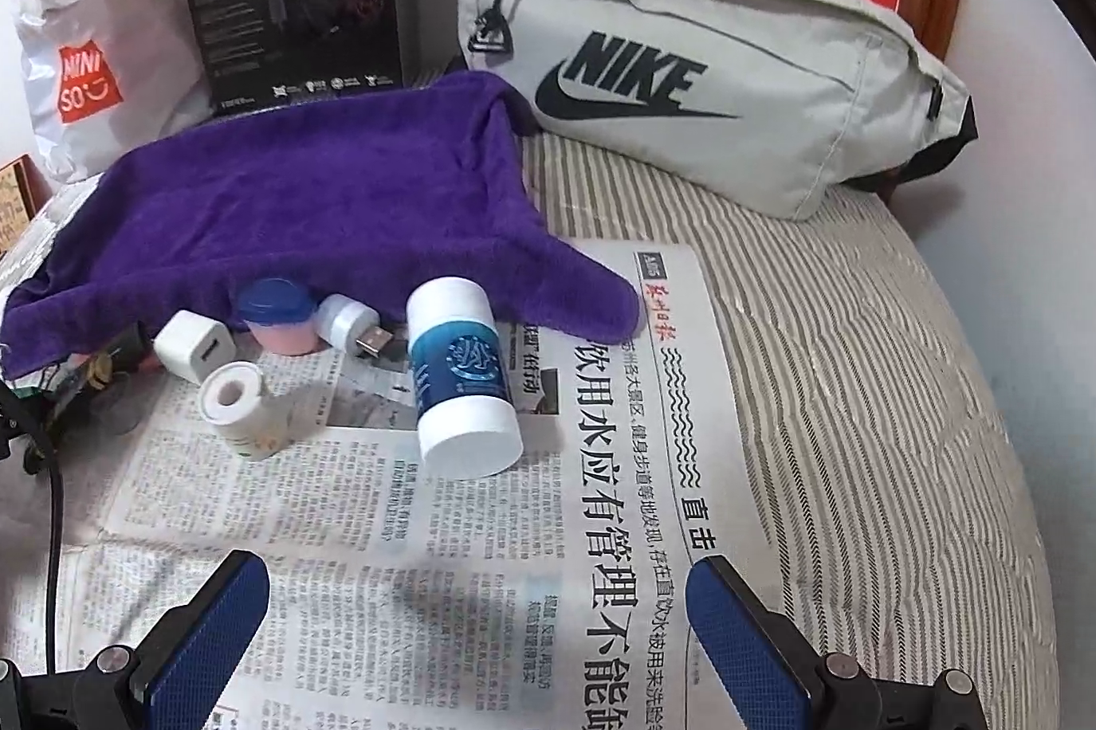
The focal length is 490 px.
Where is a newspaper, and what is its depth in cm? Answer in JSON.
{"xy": [469, 631], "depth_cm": 15.2}
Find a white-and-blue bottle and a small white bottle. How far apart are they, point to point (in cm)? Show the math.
White-and-blue bottle: at (461, 380), depth ≈ 16.9 cm
Small white bottle: at (242, 408), depth ≈ 17.0 cm
Gap across the image ≈ 8.4 cm
Depth gap = 17.0 - 16.9 = 0.1 cm
Straight-line distance = √(gap across the image² + depth gap²) = √(8.4² + 0.1²) = 8.4 cm
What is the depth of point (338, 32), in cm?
33.7
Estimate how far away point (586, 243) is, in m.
0.253
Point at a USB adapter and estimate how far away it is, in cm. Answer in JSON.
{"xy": [354, 328], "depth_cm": 20.6}
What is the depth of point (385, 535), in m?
0.172
